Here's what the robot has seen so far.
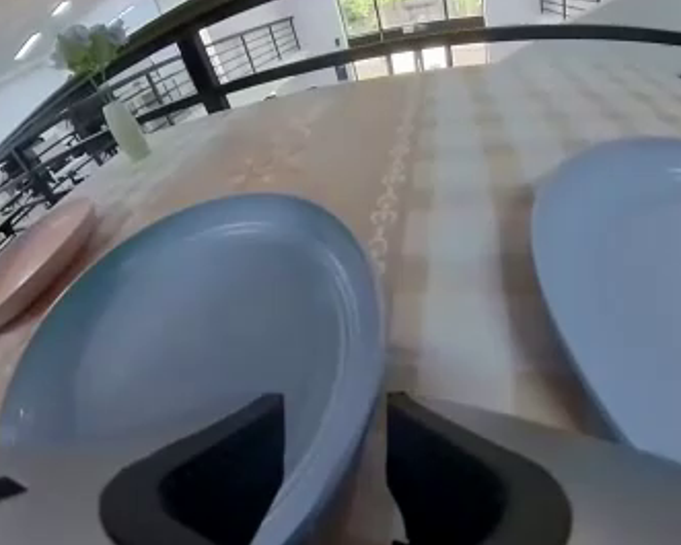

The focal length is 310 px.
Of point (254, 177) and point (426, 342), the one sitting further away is point (254, 177).
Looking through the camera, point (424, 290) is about 0.17 meters away.
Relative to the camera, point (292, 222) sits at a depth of 0.20 meters.
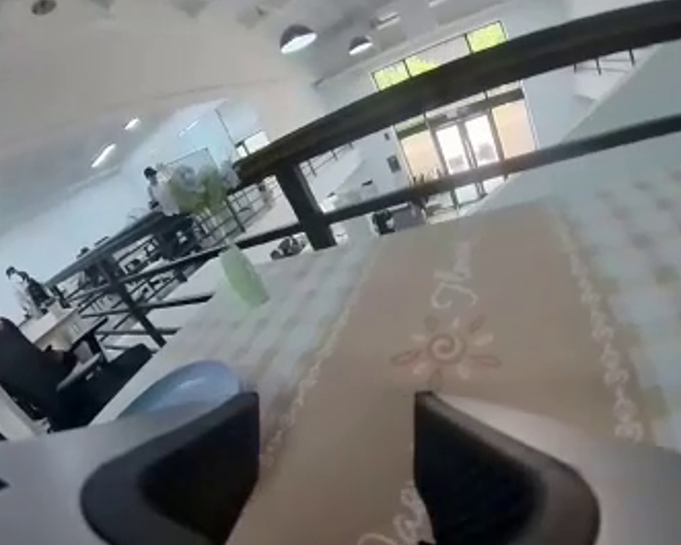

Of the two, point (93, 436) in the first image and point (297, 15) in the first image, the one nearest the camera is point (93, 436) in the first image.
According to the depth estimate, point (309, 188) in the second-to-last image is 0.28 meters from the camera.
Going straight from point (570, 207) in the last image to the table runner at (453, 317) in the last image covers 0.29 meters.
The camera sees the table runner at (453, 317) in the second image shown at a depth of 0.36 meters.
